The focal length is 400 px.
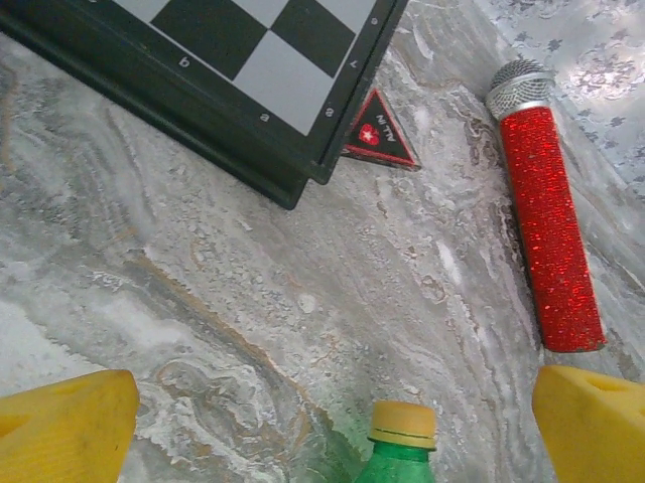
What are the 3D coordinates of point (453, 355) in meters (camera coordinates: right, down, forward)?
(0.082, 0.074, 0.256)

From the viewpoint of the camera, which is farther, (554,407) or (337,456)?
(337,456)

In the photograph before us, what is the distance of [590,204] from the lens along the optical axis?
0.390 meters

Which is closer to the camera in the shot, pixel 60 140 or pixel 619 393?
pixel 619 393

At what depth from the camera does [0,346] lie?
0.148 metres

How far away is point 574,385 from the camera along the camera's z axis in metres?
0.078

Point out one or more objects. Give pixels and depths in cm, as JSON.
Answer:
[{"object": "black-and-white chequered board", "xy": [261, 49], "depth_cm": 18.8}, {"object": "tabletop", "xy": [203, 251], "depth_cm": 19.4}, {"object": "desk", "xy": [251, 263], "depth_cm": 20.4}, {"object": "yellow-capped green bottle", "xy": [400, 448], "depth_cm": 17.5}]

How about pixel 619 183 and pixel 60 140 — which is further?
pixel 619 183

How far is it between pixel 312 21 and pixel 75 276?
0.170m

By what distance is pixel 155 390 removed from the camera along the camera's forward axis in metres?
0.169

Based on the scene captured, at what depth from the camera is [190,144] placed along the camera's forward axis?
19.8cm

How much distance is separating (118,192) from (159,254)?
0.111ft

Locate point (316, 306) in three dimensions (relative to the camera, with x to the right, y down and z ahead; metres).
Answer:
(-0.006, 0.035, 0.217)

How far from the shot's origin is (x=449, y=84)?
32.4 centimetres

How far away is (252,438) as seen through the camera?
18.4 centimetres

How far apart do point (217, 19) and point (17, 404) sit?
6.70 inches

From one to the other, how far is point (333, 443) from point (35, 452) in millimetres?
163

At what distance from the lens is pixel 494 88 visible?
320mm
